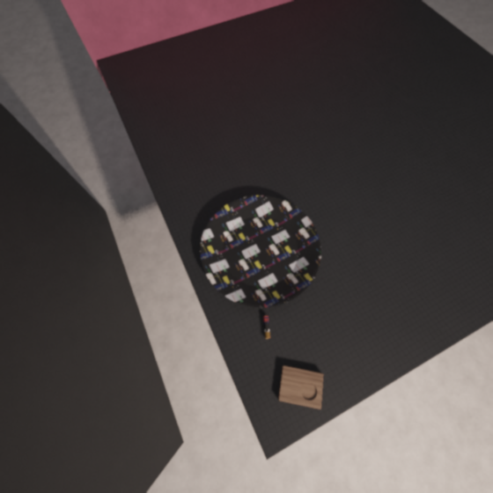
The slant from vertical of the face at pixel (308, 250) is 69°.
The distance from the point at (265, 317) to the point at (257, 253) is 6 inches.
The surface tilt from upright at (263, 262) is 90°.
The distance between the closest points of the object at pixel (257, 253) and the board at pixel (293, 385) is 4 inches.
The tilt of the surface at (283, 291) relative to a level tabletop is 21°.
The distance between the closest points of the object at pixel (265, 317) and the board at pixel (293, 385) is 2 inches.
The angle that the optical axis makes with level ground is 68°.
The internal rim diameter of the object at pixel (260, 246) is 11 inches.
